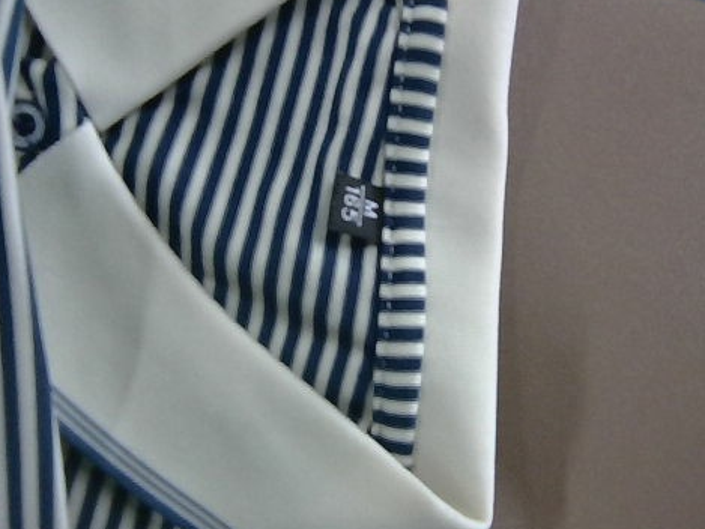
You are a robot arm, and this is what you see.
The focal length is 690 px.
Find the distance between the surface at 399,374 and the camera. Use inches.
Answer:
7 in
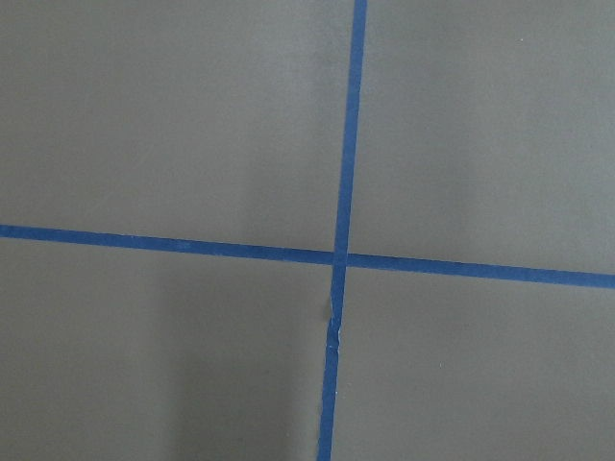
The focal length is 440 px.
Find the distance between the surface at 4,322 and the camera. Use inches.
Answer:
14 in
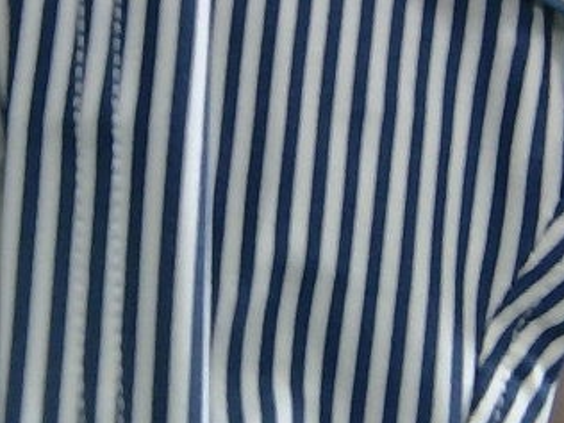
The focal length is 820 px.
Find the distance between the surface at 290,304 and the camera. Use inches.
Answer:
6 in
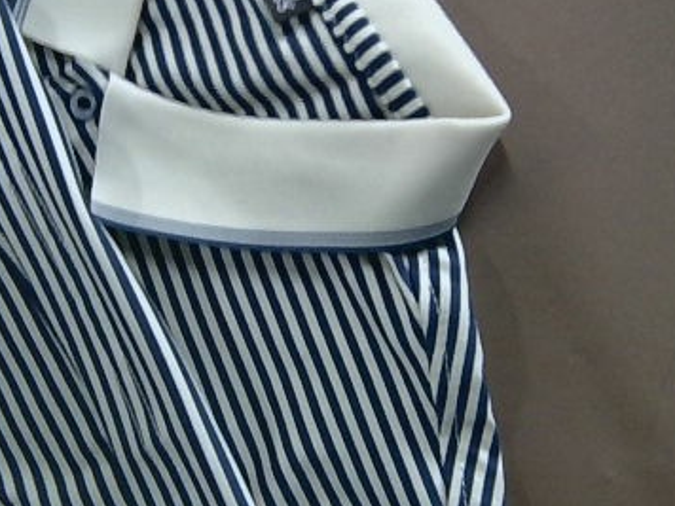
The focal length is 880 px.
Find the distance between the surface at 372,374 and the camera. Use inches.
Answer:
11 in
